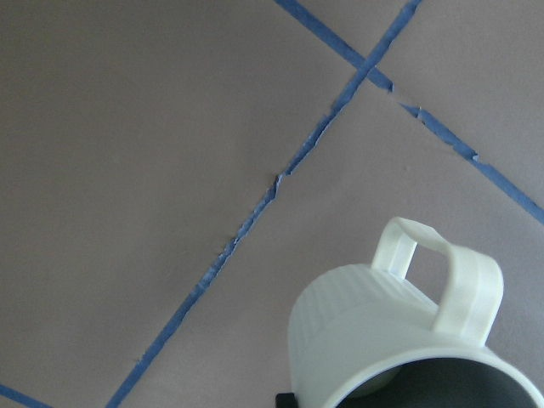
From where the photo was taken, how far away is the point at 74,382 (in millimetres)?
339

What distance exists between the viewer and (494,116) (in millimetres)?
327

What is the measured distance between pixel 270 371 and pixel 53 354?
0.19 m

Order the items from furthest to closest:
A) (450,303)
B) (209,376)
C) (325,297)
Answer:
(209,376) → (325,297) → (450,303)

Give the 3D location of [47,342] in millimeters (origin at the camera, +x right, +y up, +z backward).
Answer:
(-187, -113, -327)

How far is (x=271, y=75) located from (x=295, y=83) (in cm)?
1.9

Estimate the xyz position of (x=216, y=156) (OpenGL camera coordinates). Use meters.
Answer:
(-0.043, 0.038, -0.306)

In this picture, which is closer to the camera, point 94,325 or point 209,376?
point 94,325

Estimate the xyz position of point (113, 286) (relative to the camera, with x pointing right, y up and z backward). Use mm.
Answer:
(-129, -65, -322)

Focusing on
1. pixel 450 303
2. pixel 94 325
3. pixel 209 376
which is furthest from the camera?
pixel 209 376

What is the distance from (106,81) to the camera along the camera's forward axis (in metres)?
0.28

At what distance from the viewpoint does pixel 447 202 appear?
0.34 metres

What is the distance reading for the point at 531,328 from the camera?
15.29 inches

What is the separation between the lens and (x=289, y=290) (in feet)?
1.13

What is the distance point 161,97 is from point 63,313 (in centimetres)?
19.2

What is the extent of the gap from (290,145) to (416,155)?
0.11 meters

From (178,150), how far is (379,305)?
199mm

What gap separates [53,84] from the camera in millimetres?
279

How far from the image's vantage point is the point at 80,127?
28.8cm

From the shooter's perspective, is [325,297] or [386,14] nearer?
[325,297]

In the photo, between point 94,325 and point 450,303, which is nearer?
point 450,303

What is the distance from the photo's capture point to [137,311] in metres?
0.33

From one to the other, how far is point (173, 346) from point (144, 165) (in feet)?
0.52
